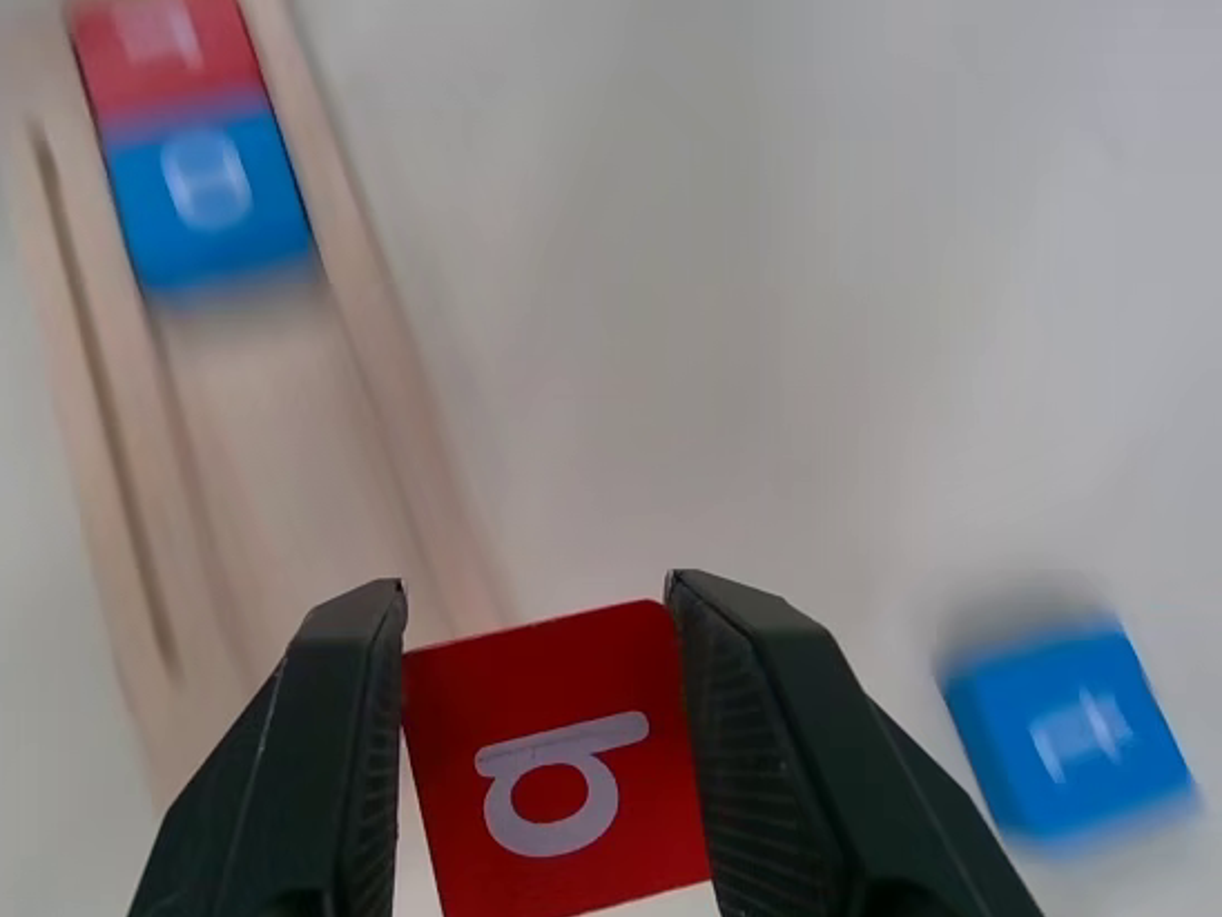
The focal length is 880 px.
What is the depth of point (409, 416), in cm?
16.1
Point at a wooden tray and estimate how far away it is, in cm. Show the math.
Pixel: (264, 467)
Endpoints: (61, 420), (402, 314)
Size in pixels = sqrt((402 - 61)**2 + (420 - 314)**2) = 357 px
Physical size ~ 6.3 cm
Distance from the camera = focal length * physical size / size in pixels = 880 * 6.3 / 357 = 15.5 cm
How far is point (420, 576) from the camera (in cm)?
15.4
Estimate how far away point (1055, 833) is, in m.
0.140
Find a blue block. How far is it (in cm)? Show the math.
Pixel: (1060, 724)
Endpoints: (1032, 638), (1098, 823)
Size in pixels = sqrt((1098 - 1032)**2 + (823 - 638)**2) = 196 px
Physical size ~ 3.1 cm
Distance from the camera = focal length * physical size / size in pixels = 880 * 3.1 / 196 = 13.9 cm
